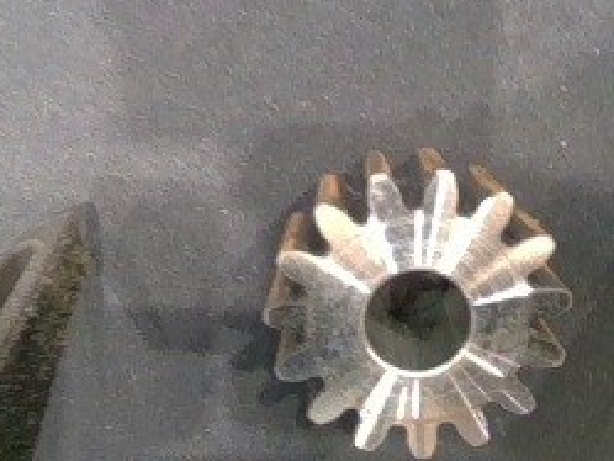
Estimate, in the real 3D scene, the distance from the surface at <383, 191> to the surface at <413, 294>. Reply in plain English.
Straight-line distance, the surface at <383, 191> to the surface at <413, 294>: 0.019 m.
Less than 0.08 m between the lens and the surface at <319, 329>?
No
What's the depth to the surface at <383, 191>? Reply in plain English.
The range from the camera to the surface at <383, 191> is 0.112 m.
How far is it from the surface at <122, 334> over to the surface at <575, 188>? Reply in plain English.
The actual distance between the surface at <122, 334> and the surface at <575, 188> is close to 0.081 m.
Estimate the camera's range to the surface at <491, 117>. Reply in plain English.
The surface at <491, 117> appears at a camera distance of 0.130 m.
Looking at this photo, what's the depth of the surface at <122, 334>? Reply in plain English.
In camera coordinates, the surface at <122, 334> has a depth of 0.141 m.
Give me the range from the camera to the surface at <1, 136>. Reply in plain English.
From where the picture was taken, the surface at <1, 136> is about 0.134 m away.
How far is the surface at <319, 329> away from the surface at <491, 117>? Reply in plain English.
Measured point to point, the surface at <319, 329> and the surface at <491, 117> are 0.046 m apart.
